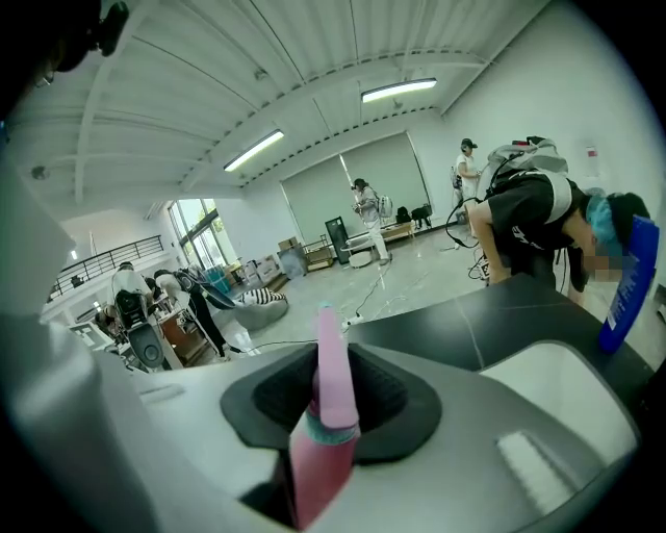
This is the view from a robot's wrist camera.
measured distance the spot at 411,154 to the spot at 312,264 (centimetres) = 380
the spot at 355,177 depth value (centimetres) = 362
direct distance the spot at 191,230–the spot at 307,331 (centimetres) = 688
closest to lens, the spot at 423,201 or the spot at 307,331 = spot at 307,331
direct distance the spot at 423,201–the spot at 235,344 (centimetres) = 491
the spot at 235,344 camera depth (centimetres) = 197
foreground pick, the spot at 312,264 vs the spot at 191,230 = spot at 312,264
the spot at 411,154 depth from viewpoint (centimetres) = 318
